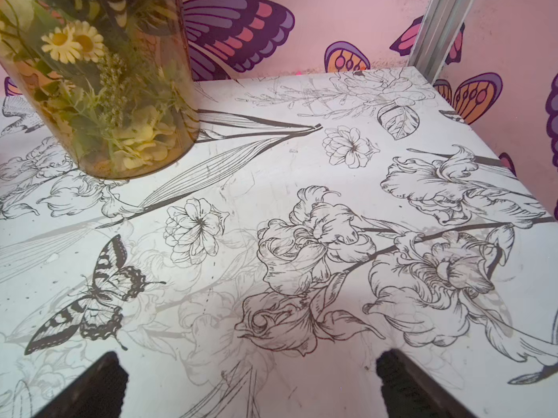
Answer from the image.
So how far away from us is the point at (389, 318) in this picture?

The camera is 18.5 cm from the point at (389, 318).

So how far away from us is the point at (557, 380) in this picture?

The camera is 16.9 cm from the point at (557, 380).

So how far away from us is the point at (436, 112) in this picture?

The camera is 34.1 cm from the point at (436, 112).

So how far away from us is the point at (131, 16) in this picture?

The camera is 17.4 cm from the point at (131, 16).

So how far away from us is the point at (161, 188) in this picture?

The camera is 24.7 cm from the point at (161, 188).

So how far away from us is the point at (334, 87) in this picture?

The camera is 37.1 cm from the point at (334, 87).

